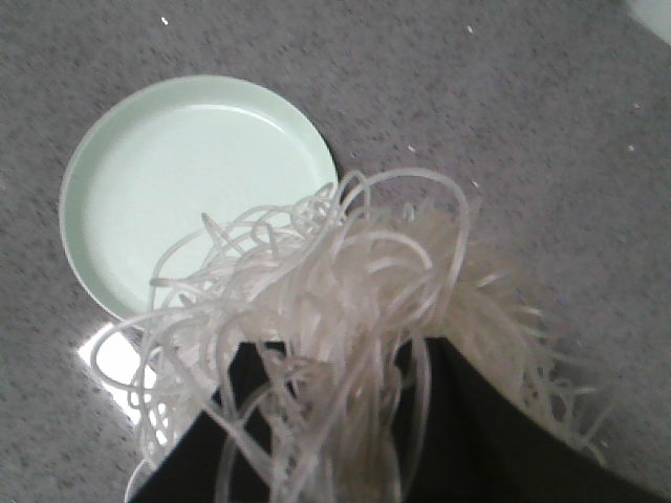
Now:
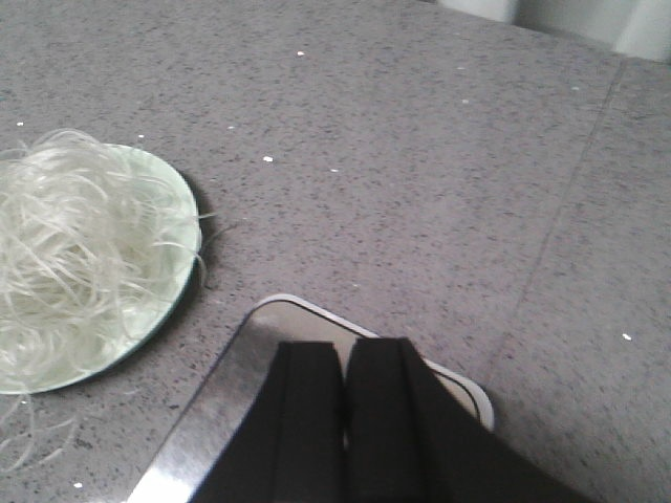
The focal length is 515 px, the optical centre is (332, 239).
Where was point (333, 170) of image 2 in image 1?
[476, 185]
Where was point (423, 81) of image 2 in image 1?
[596, 110]
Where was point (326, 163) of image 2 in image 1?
[471, 175]
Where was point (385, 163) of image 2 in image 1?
[530, 195]
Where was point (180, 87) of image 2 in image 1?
[342, 35]
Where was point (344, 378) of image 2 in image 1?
on the gripper
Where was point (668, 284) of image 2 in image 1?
out of view
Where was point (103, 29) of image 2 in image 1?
out of view
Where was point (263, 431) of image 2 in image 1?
on the gripper
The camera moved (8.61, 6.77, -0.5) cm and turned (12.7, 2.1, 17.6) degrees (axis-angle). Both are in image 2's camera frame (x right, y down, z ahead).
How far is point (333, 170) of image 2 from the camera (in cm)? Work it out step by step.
Match in image 1: (476, 185)
Lens distortion: small
Corrected for the turn = (476, 185) rotated by (-12.7, -2.1, -17.6) degrees = (450, 260)
Disparity in x = 450 - 333 = 117 px
Pixels from centre = 450 - 332 = 118 px
Depth = (focal length * move right - pixels from centre * move ahead) / disparity = (515 * 8.61 - 118 * (-0.5)) / 117 = (4434.15 - (-59)) / 117 = 4493.15 / 117 = 38.4 cm
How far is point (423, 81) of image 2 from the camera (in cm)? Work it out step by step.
Match in image 1: (596, 110)
Lens distortion: small
Corrected for the turn = (596, 110) rotated by (-12.7, -2.1, -17.6) degrees = (531, 160)
Disparity in x = 531 - 423 = 108 px
Pixels from centre = 531 - 332 = 199 px
Depth = (focal length * move right - pixels from centre * move ahead) / disparity = (515 * 8.61 - 199 * (-0.5)) / 108 = (4434.15 - (-99.5)) / 108 = 4533.65 / 108 = 42.0 cm
